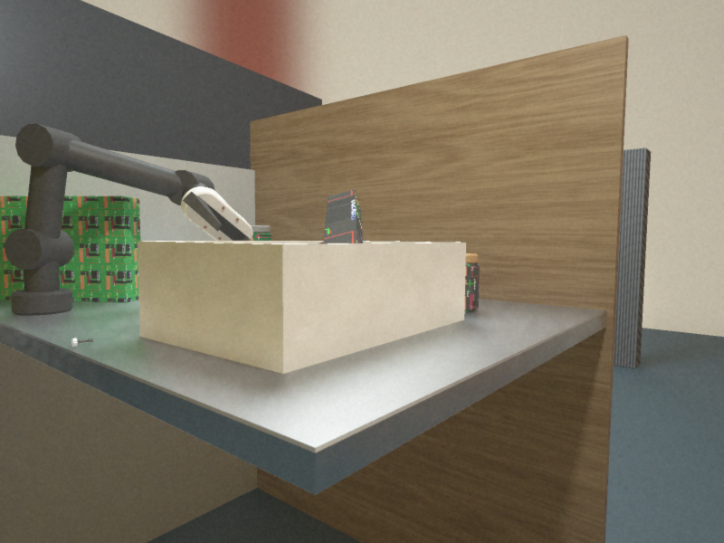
Input: What distance is the surface at (447, 390) from the camera at? [metres] Reply in plain English.
Output: Estimated at 0.413 metres.
Input: Any idea how far the surface at (7, 138) is from the surface at (398, 193)? [metres] Reply in plain English.
Output: Just about 0.820 metres.
Input: For the surface at (7, 138) and the surface at (342, 286), how much farther from the camera is the first? [metres] Reply in plain English.
Output: 0.463 metres, approximately.
Input: Relative to the camera, is the surface at (233, 223) nearer than the surface at (367, 427)?
Output: no
Input: Judge whether the surface at (614, 121) lies more than 1 metre away from the camera.
Output: no
Input: What is the distance between the camera and the surface at (398, 193)? [metres] Reply in plain English.
Output: Its depth is about 1.123 metres.
Input: distance the surface at (447, 390) and the surface at (614, 121)
[metres] Reply in plain English.
Output: Around 0.661 metres.
